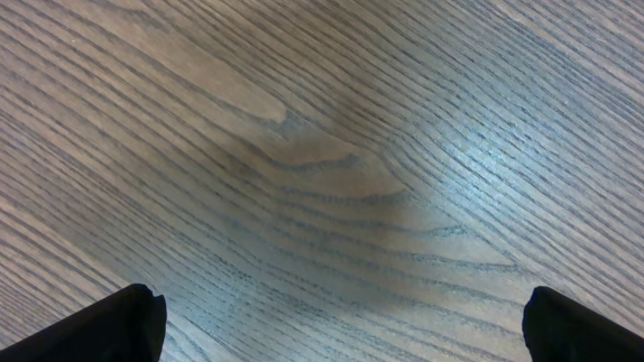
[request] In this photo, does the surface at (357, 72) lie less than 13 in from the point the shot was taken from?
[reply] yes
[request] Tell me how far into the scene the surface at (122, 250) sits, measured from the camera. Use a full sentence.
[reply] The camera is separated from the surface at (122, 250) by 8 in.
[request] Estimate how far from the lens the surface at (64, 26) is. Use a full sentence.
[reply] Measured from the camera, the surface at (64, 26) is 7 in away.
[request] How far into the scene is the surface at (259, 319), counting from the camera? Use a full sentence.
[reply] In camera coordinates, the surface at (259, 319) has a depth of 7 in.
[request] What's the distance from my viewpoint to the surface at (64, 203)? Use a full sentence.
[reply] In camera coordinates, the surface at (64, 203) has a depth of 8 in.
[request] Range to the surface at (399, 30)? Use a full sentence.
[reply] The surface at (399, 30) is at a depth of 7 in.
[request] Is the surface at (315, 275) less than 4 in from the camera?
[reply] no
